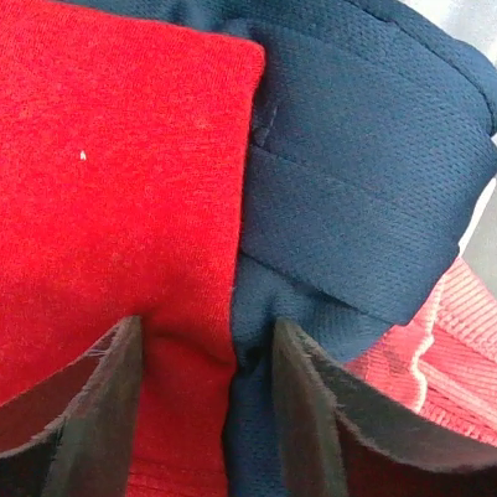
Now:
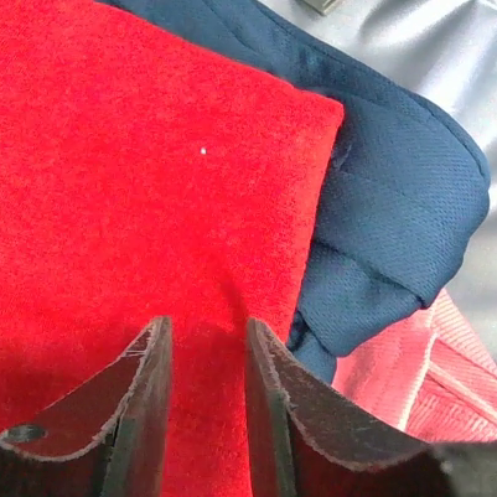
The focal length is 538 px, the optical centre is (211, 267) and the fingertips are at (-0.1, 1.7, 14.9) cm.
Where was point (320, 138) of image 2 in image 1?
[231, 114]
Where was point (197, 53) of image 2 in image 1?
[59, 16]
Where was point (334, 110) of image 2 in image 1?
[248, 65]
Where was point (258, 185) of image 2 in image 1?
[157, 198]
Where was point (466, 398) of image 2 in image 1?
[481, 416]
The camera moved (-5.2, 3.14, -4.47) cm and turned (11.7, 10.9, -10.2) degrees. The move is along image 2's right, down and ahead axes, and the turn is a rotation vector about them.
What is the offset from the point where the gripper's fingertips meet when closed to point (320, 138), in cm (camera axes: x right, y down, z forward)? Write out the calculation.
Same point in image 1: (231, 114)
Lens distortion: small
Corrected for the turn = (231, 114) rotated by (-11.7, -10.9, 10.2) degrees = (146, 224)
Parallax in x = 146 − 320 = -174 px
Pixels from centre = 146 − 211 = -65 px
Depth = (focal length × move right − pixels from centre × move ahead) ÷ parallax = (538 × (-5.2) − (-65) × (-4.47)) ÷ (-174) = (-2797.6 − 290.55) ÷ (-174) = -3088.15 ÷ (-174) = 17.7 cm
Right of the camera = (x − centre x) × depth ÷ focal length = (320 − 211) × 17.7 ÷ 538 = 3.6 cm
Down from the camera = (y − centre y) × depth ÷ focal length = (138 − 267) × 17.7 ÷ 538 = -4.2 cm
From the fingertips = (right, down, depth) − fingertips = (3.6, -4.2, 17.7) − (-0.1, 1.7, 14.9) = (3.7, -5.9, 2.8) cm
Between the fingers? no
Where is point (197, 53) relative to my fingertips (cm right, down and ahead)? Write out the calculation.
Same point in image 1: (59, 16)
Lens distortion: small
Corrected for the turn = (59, 16) rotated by (-11.7, -10.9, 10.2) degrees = (-4, 97)
Parallax in x = -4 − 197 = -201 px
Pixels from centre = -4 − 211 = -215 px
Depth = (focal length × move right − pixels from centre × move ahead) ÷ parallax = (538 × (-5.2) − (-215) × (-4.47)) ÷ (-201) = (-2797.6 − 961.05) ÷ (-201) = -3758.65 ÷ (-201) = 18.7 cm
Right of the camera = (x − centre x) × depth ÷ focal length = (197 − 211) × 18.7 ÷ 538 = -0.5 cm
Down from the camera = (y − centre y) × depth ÷ focal length = (53 − 267) × 18.7 ÷ 538 = -7.4 cm
From the fingertips = (right, down, depth) − fingertips = (-0.5, -7.4, 18.7) − (-0.1, 1.7, 14.9) = (-0.4, -9.1, 3.8) cm
Between the fingers? no
